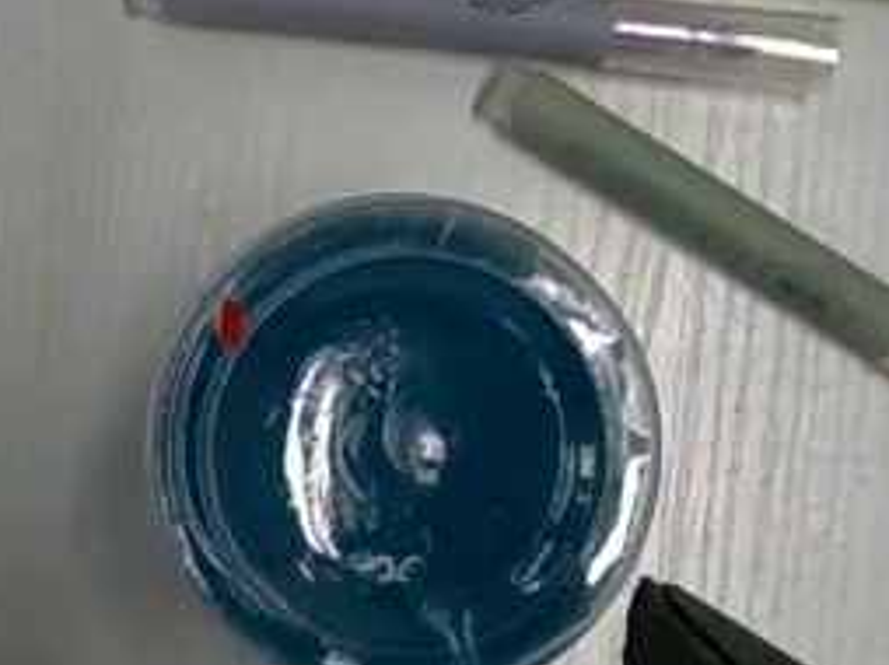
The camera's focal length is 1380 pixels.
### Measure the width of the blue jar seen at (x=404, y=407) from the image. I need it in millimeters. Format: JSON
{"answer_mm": 63}

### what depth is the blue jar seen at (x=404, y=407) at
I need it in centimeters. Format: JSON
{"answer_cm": 16.8}

